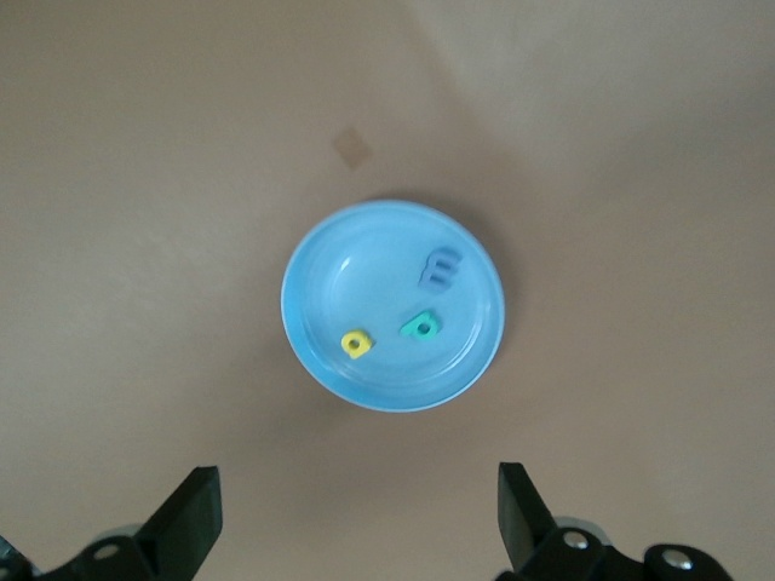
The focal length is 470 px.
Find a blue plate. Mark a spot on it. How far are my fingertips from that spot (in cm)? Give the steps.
Where the fingertips would meet: pixel (361, 473), depth ≈ 16.4 cm
Blue plate: pixel (394, 311), depth ≈ 43.6 cm
Ahead = object depth − fingertip depth = 43.6 − 16.4 = 27.2 cm
Right of the fingertips ≈ 1.3 cm
Down from the fingertips ≈ -4.7 cm
Total distance = √(ahead² + right² + down²) = √(27.2² + 1.3² + (-4.7)²) = 27.6 cm
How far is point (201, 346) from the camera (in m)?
0.485
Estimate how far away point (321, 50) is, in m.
0.372
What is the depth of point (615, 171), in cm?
37.1
